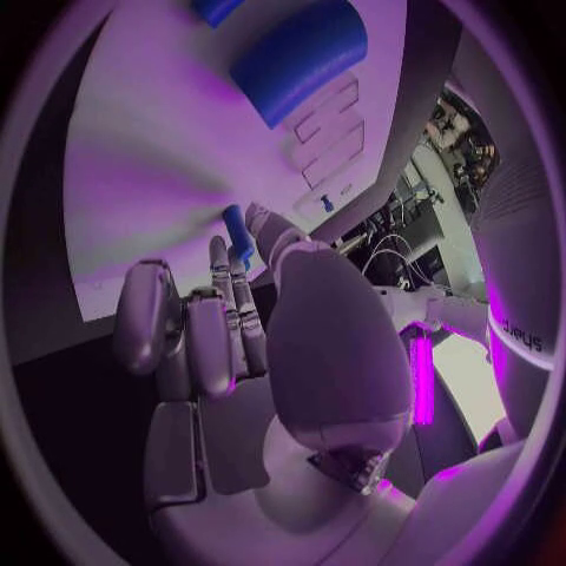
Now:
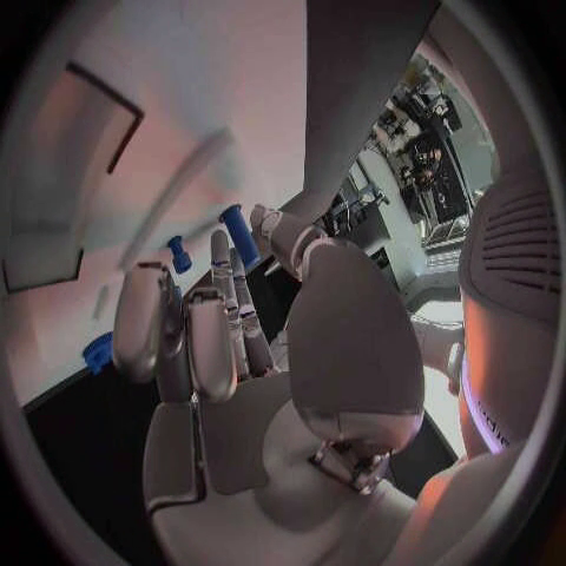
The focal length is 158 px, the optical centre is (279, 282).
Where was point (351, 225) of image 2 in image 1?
[406, 222]
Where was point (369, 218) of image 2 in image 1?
[423, 216]
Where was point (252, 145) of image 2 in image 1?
[363, 156]
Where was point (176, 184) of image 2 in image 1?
[338, 167]
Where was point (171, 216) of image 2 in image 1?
[329, 182]
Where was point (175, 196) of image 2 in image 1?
[335, 173]
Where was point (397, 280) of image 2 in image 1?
[451, 284]
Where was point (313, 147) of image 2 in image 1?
[384, 156]
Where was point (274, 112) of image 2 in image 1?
[374, 143]
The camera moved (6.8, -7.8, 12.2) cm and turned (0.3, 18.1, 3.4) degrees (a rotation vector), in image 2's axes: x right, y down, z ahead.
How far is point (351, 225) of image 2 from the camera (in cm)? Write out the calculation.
In image 1: (406, 222)
Lens distortion: too large to triangulate
Depth ≈ 135.9 cm
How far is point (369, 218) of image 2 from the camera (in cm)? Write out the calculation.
In image 1: (423, 216)
Lens distortion: too large to triangulate
Depth ≈ 123.6 cm
